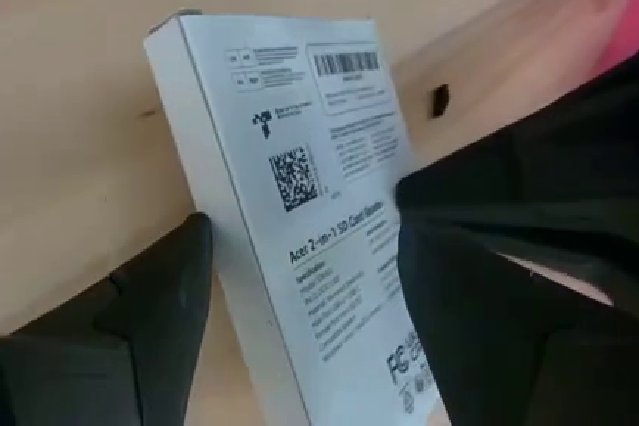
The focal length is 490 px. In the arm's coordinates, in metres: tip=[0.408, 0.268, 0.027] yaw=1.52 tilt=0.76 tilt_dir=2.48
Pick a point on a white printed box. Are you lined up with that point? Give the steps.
White printed box: pixel (302, 176)
Spot straight below the gripper: (309, 241)
Gap right in the image ≈ -0.002 m
Gap up in the image ≈ 0.015 m
Image right, in the arm's axes = (cos(yaw), sin(yaw)) = (cos(1.52), sin(1.52)) = (0.051, 0.999)
Image up, in the arm's axes = (-sin(yaw), cos(yaw)) = (-0.999, 0.051)
Move = gap right * image right + gap up * image up = -0.002 * (0.051, 0.999) + 0.015 * (-0.999, 0.051) = (-0.015, -0.001) m
New position = tip + move = (0.408, 0.268) + (-0.015, -0.001) = (0.393, 0.267) m
Length of the move = sqrt((-0.015)^2 + (-0.001)^2) = 0.015 m
Lined up (within 0.02 m)? 0.015 < 0.02, so yes
